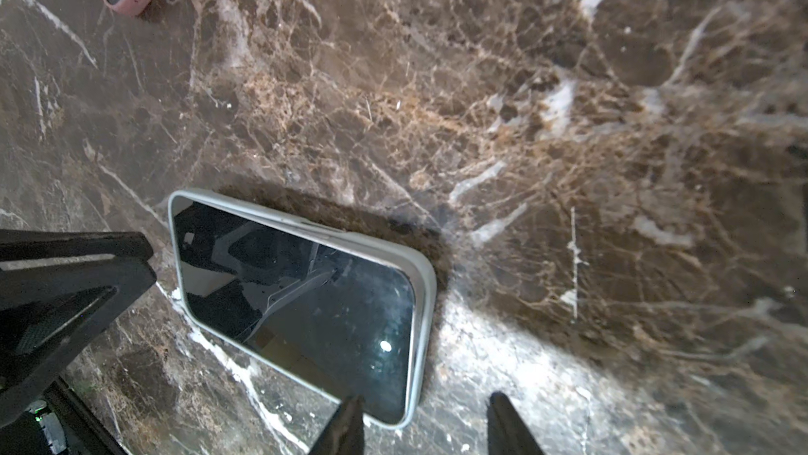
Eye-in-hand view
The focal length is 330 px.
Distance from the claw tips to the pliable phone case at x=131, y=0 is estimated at 23.5 cm.
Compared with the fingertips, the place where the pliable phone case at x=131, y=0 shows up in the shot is higher.
